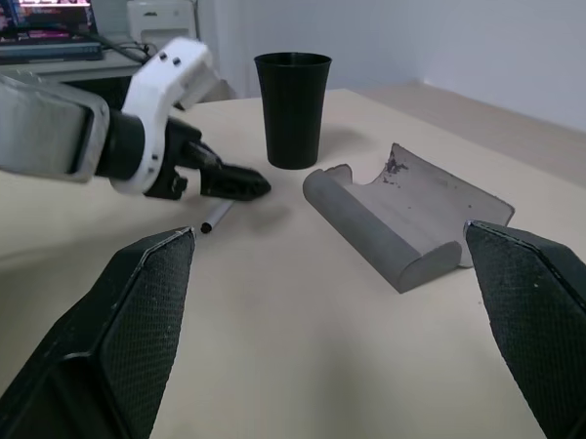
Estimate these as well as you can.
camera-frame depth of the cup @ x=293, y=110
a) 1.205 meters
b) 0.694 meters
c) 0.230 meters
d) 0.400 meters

d

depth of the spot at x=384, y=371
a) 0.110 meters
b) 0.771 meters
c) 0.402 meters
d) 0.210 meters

d

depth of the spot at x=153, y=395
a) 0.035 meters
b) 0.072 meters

b

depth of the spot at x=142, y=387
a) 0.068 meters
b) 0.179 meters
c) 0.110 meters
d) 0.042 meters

a

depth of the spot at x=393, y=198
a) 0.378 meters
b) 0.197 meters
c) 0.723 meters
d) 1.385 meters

a

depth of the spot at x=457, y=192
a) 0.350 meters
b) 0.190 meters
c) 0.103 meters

a

